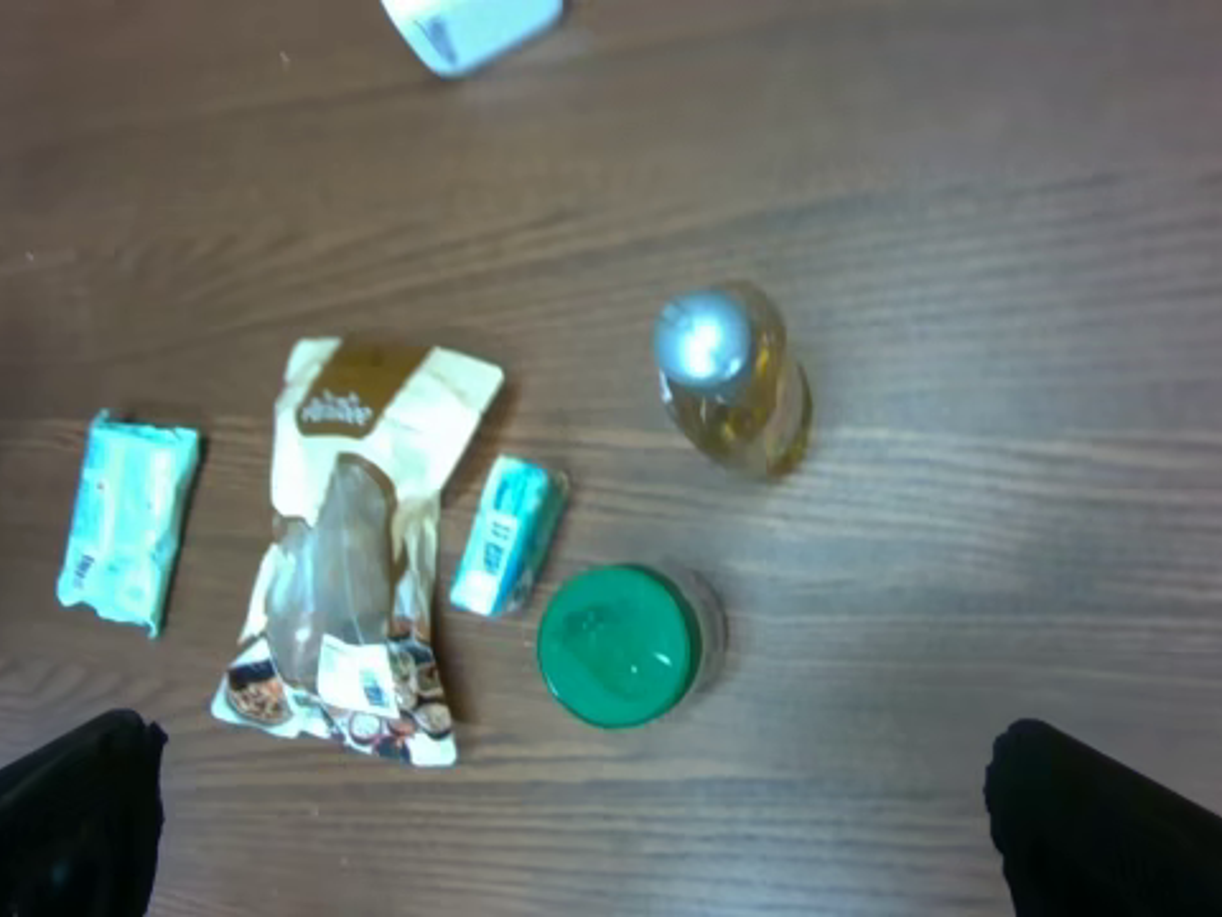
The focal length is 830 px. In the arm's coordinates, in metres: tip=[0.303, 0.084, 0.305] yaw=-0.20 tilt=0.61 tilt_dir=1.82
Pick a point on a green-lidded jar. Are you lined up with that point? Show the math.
Green-lidded jar: at (635, 632)
Spot straight below the gripper: (793, 603)
Offset right in the image: about -0.057 m
Offset up in the image: about -0.007 m
Image right, in the arm's axes = (cos(yaw), sin(yaw)) = (cos(-0.20), sin(-0.20)) = (0.980, -0.199)
Image up, in the arm's axes = (-sin(yaw), cos(yaw)) = (0.199, 0.980)
Move = offset right * image right + offset up * image up = -0.057 * (0.980, -0.199) + (-0.007) * (0.199, 0.980) = (-0.057, 0.004) m
Goal = tip + move = (0.303, 0.084) + (-0.057, 0.004) = (0.246, 0.088) m
Length of the move = sqrt((-0.057)^2 + 0.004^2) = 0.057 m
Lined up (within 0.02 m)? 0.057 >= 0.02, so no
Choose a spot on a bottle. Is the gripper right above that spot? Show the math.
Bottle: at (737, 393)
Spot straight below the gripper: (793, 603)
Offset right in the image: about -0.007 m
Offset up in the image: about 0.076 m
Image right, in the arm's axes = (cos(yaw), sin(yaw)) = (cos(-0.20), sin(-0.20)) = (0.980, -0.199)
Image up, in the arm's axes = (-sin(yaw), cos(yaw)) = (0.199, 0.980)
Move = offset right * image right + offset up * image up = -0.007 * (0.980, -0.199) + 0.076 * (0.199, 0.980) = (0.008, 0.076) m
Goal = tip + move = (0.303, 0.084) + (0.008, 0.076) = (0.311, 0.160) m
Length of the move = sqrt(0.008^2 + 0.076^2) = 0.076 m
Lined up (within 0.02 m)? 0.076 >= 0.02, so no
